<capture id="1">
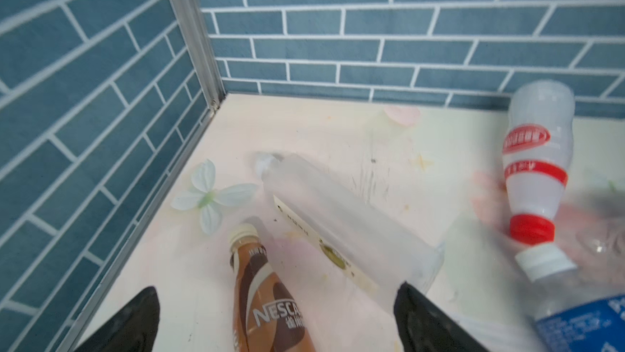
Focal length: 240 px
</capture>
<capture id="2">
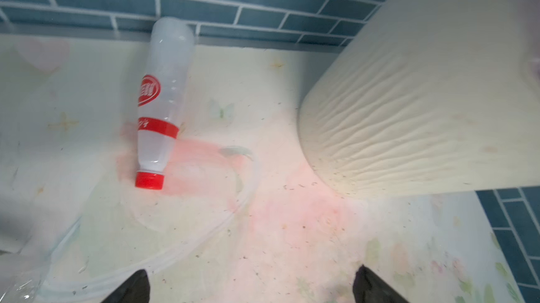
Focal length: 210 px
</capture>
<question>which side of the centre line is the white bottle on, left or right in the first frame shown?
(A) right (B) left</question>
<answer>(A) right</answer>
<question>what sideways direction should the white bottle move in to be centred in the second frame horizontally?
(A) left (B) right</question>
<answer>(B) right</answer>
